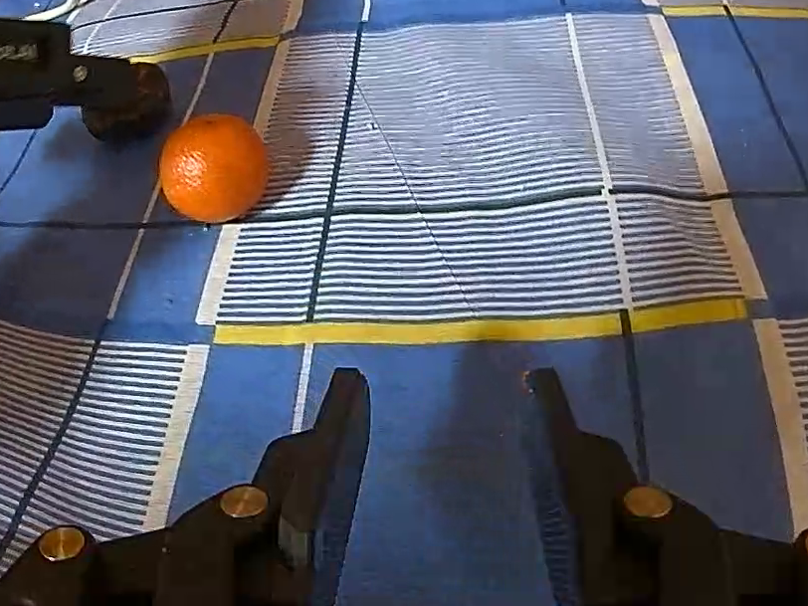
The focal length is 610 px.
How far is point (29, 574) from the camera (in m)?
0.055
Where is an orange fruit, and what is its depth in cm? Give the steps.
Pixel: (210, 162)
Opposite edges: (213, 114), (213, 222)
Size in pixels = 222 - 114 = 108 px
Real size: about 3.8 cm
Distance = focal length * real size / size in pixels = 610 * 3.8 / 108 = 21.5 cm
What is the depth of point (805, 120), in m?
0.210
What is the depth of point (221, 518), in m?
0.073
